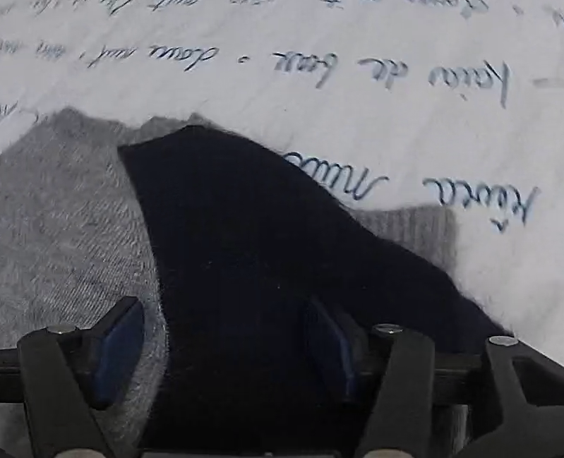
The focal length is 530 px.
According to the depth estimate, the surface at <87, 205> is 17.4 cm from the camera.
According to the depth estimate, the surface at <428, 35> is 22.6 cm from the camera.
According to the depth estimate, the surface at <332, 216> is 14.7 cm from the camera.
